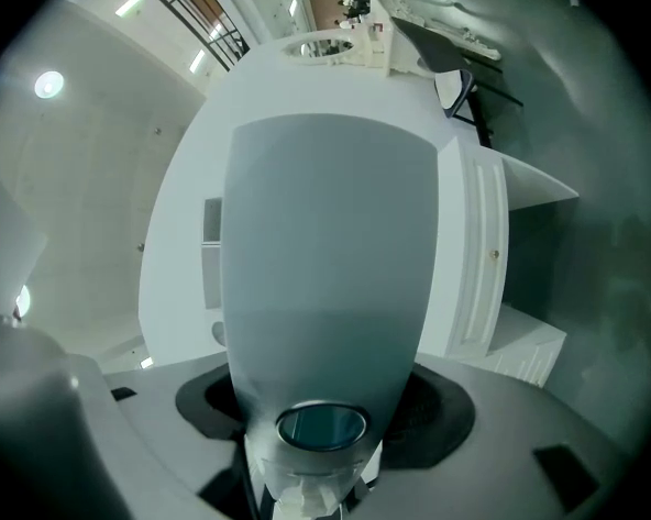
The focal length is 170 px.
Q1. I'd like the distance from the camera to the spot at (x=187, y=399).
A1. 1.4 inches

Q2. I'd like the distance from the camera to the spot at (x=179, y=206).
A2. 45.3 inches

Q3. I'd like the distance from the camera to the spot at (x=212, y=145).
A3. 42.3 inches

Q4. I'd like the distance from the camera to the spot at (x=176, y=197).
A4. 45.7 inches

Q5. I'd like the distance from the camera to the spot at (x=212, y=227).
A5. 35.7 inches

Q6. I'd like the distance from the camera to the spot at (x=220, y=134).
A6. 41.8 inches

